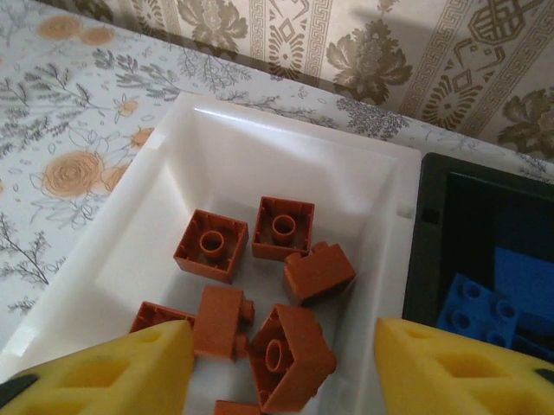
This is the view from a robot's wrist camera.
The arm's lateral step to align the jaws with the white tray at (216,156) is 1.4 inches to the left.
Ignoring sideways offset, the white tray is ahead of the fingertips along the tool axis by 4.7 inches.
